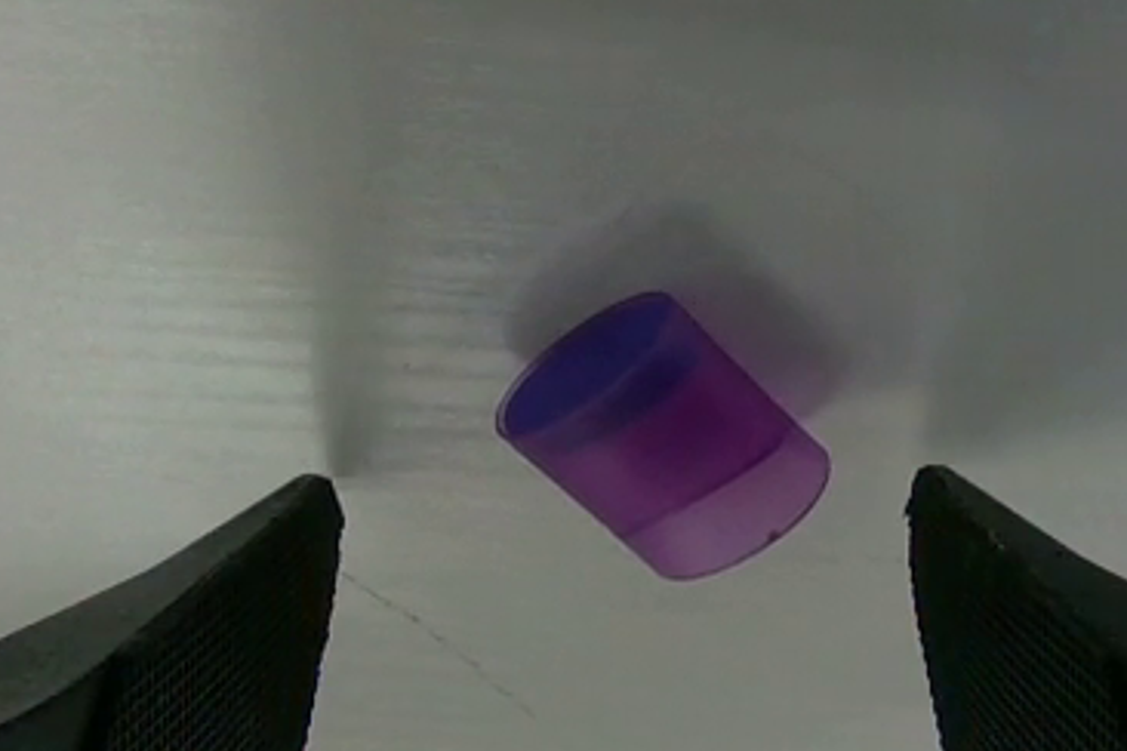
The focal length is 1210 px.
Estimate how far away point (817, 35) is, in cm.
12.0
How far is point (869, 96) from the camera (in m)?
0.124
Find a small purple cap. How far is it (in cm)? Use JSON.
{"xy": [632, 410], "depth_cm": 13.3}
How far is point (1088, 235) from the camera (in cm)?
13.6
